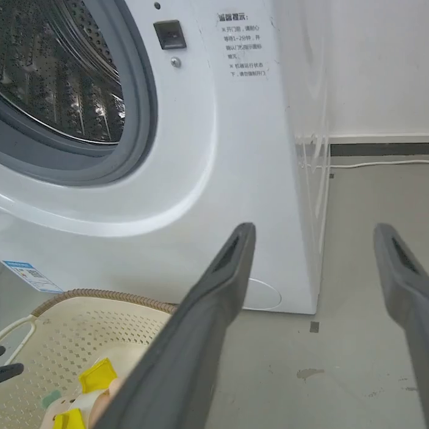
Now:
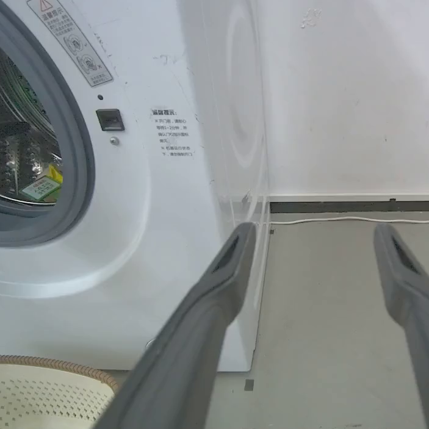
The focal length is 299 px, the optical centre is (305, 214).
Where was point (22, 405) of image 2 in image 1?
[108, 333]
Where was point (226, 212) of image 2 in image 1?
[299, 147]
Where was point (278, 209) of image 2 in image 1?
[339, 152]
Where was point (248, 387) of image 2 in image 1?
[313, 329]
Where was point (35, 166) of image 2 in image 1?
[98, 107]
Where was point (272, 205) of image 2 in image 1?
[333, 147]
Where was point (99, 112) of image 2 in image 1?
[157, 25]
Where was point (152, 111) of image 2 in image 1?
[219, 16]
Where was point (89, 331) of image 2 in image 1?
[162, 269]
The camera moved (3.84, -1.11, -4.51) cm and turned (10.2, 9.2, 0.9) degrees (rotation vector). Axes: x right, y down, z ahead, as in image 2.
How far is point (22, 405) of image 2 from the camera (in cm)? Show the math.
Match in image 1: (108, 333)
Lens distortion: too large to triangulate
Depth by eye ≈ 47.6 cm
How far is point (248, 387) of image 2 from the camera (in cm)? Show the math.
Match in image 1: (313, 329)
Lens distortion: small
Without the rotation = (313, 329) rotated by (-10.2, -9.2, -0.9) degrees = (266, 397)
Parallax in x = 266 - 248 = 18 px
Pixels from centre = 266 - 305 = -39 px
Depth = (focal length · move right - pixels from centre · move ahead) / parallax = (299 · 3.84 - (-39) · (-4.51)) / 18 = (1148.16 - 175.89) / 18 = 972.27 / 18 = 54.0 cm
